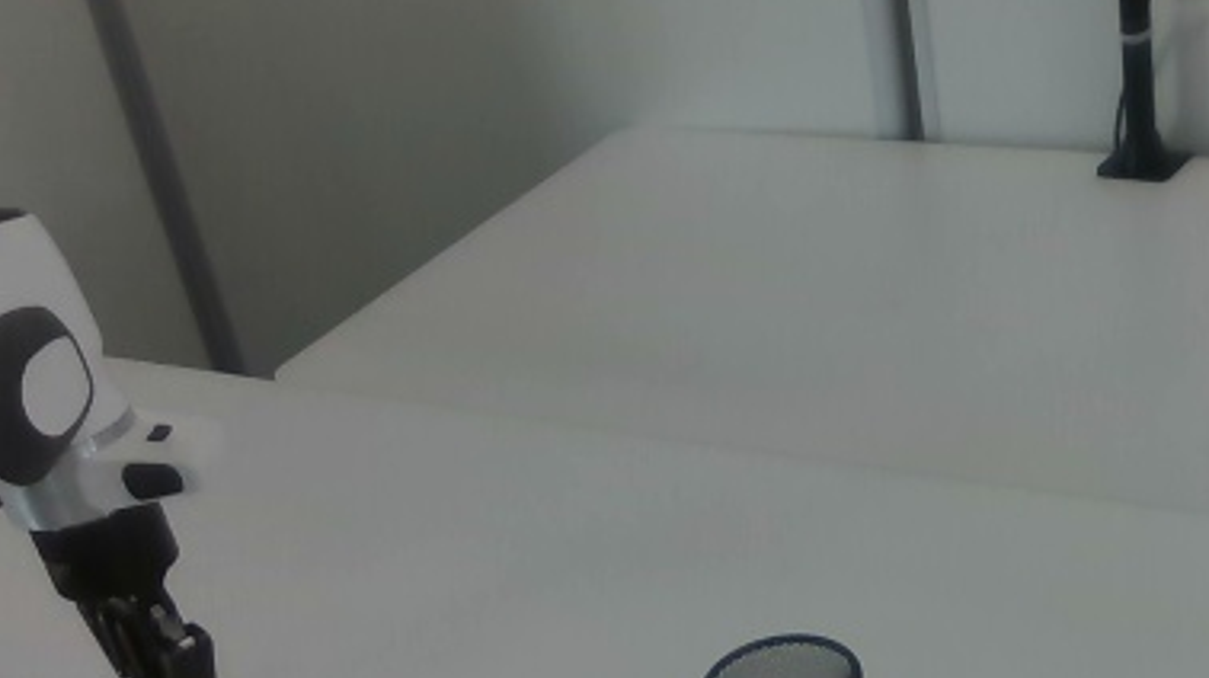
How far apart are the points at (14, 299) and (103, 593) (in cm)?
19.4
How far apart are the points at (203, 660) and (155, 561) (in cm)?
6.7
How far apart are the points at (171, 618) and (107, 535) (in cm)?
6.6
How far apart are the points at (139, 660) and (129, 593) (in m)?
0.054
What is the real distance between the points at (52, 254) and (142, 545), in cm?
18.0
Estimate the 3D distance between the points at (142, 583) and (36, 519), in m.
0.072
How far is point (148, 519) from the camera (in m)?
1.175
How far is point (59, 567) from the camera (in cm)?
116.2
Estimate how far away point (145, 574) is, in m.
1.175
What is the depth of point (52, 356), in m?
1.052
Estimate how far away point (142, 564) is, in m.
1.173
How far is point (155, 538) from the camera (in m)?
1.180
